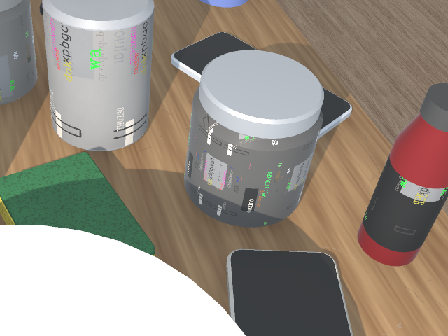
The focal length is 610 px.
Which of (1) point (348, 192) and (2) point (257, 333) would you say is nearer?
(2) point (257, 333)

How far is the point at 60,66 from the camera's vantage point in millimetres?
415

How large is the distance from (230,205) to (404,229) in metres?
0.112

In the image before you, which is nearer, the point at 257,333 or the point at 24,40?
the point at 257,333

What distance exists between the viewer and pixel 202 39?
583 millimetres

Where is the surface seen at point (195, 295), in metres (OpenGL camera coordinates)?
(-0.011, -0.050, -0.240)

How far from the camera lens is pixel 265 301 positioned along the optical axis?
1.216ft

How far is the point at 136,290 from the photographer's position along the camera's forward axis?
0.866 feet

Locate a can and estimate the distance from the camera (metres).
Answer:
(99, 70), 0.409 metres

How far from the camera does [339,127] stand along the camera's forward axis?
52.2 centimetres

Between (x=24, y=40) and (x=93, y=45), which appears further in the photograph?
(x=24, y=40)

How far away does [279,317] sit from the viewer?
1.192 feet

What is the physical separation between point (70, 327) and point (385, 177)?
209 mm

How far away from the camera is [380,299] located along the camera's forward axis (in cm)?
39.3

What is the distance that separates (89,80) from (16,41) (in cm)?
8.4

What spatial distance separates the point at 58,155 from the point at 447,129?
0.889 feet

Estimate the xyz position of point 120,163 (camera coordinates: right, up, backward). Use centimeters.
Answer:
(-7.7, 0.3, -45.5)

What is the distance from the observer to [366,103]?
207.5cm
